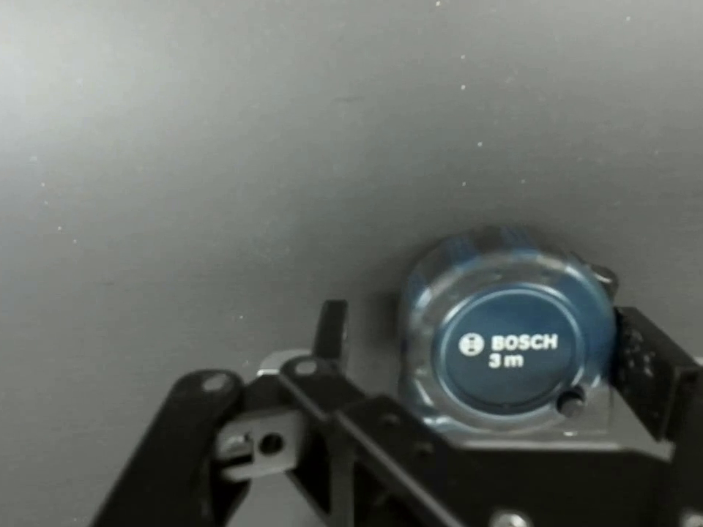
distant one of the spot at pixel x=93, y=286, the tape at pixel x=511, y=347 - The spot at pixel x=93, y=286.
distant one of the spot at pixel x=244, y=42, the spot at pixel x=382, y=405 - The spot at pixel x=244, y=42.
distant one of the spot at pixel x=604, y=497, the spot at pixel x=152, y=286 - The spot at pixel x=152, y=286.
